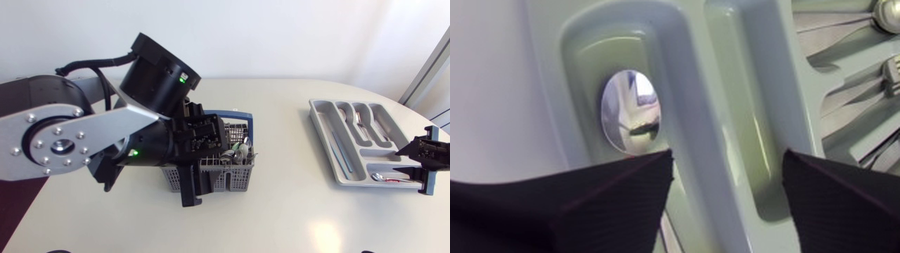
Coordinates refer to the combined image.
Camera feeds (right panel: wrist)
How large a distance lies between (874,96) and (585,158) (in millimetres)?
240

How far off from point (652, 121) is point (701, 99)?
0.028 meters

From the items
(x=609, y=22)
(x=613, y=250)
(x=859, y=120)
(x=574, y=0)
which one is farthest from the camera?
(x=859, y=120)

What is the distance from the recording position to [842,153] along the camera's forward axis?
19.7 cm

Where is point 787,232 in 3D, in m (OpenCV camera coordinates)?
(0.059, 0.060, 0.157)

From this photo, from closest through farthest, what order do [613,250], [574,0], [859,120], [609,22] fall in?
[613,250]
[574,0]
[609,22]
[859,120]

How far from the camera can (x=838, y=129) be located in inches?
8.68

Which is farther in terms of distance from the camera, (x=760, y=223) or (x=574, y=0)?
(x=760, y=223)

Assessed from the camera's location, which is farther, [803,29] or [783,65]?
[803,29]

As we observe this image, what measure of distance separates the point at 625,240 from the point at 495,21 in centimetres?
12.6

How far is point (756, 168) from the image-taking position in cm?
18.1

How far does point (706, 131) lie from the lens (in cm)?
14.7

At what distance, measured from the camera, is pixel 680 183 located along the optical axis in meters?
0.171

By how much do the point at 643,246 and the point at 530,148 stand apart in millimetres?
85

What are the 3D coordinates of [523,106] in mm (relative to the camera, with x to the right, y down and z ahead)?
(-77, -7, 145)

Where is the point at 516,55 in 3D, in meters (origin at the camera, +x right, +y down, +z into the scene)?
(-0.082, -0.032, 0.142)

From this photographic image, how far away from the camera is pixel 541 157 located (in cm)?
15.0

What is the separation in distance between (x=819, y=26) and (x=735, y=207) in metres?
0.150

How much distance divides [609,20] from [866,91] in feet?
0.703

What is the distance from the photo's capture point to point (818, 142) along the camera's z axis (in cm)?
15.8

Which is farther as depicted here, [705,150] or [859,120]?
[859,120]

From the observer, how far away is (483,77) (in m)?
0.137

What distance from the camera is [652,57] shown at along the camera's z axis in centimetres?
16.0
